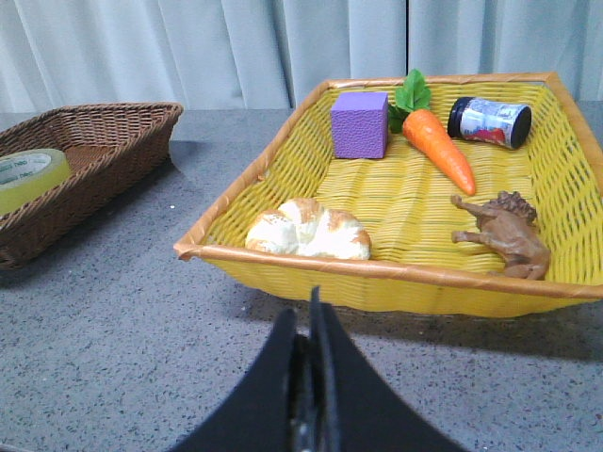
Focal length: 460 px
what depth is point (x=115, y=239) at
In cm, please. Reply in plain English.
48.6 centimeters.
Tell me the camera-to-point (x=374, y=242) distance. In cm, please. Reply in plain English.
About 41.2 centimeters.
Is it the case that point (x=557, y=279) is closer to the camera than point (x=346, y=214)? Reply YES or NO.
YES
